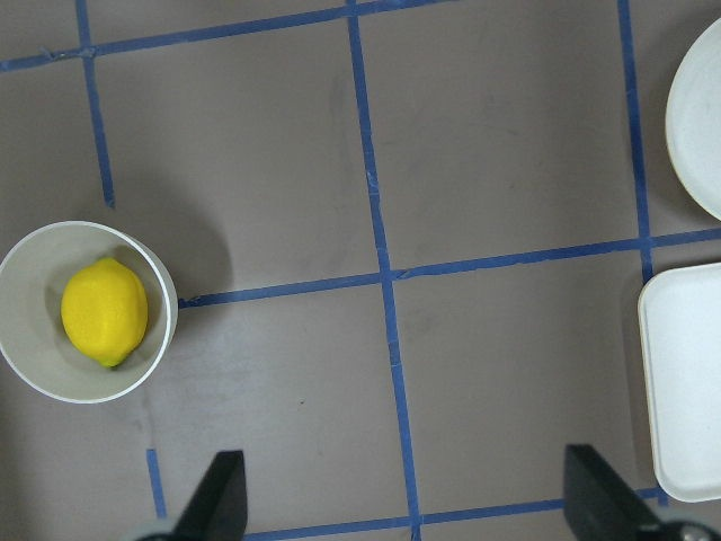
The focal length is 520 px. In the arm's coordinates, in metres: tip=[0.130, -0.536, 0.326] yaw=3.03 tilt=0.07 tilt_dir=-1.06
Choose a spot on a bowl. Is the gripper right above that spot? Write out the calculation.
Bowl: pixel (36, 269)
Going straight down, the gripper lands at: (392, 320)
Offset right in the picture ≈ -0.309 m
Offset up in the picture ≈ 0.054 m
Picture right, in the arm's axes = (cos(yaw), sin(yaw)) = (cos(3.03), sin(3.03)) = (-0.994, 0.111)
Picture up, in the arm's axes = (-sin(yaw), cos(yaw)) = (-0.111, -0.994)
Move = offset right × picture right + offset up × picture up = -0.309 × (-0.994, 0.111) + 0.054 × (-0.111, -0.994) = (0.301, -0.088) m
Goal = tip + move = (0.130, -0.536) + (0.301, -0.088) = (0.431, -0.624) m
Length of the move = √(0.301² + (-0.088)²) = 0.314 m
Lined up (within 0.02 m)? 0.314 ≥ 0.02, so no
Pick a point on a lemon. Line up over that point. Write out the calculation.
Lemon: pixel (104, 307)
Going straight down, the gripper lands at: (392, 320)
Offset right in the picture ≈ -0.241 m
Offset up in the picture ≈ 0.022 m
Picture right, in the arm's axes = (cos(yaw), sin(yaw)) = (cos(3.03), sin(3.03)) = (-0.994, 0.111)
Picture up, in the arm's axes = (-sin(yaw), cos(yaw)) = (-0.111, -0.994)
Move = offset right × picture right + offset up × picture up = -0.241 × (-0.994, 0.111) + 0.022 × (-0.111, -0.994) = (0.237, -0.049) m
Goal = tip + move = (0.130, -0.536) + (0.237, -0.049) = (0.367, -0.585) m
Length of the move = √(0.237² + (-0.049)²) = 0.242 m
Lined up before moving (within 0.02 m)? 0.242 ≥ 0.02, so no
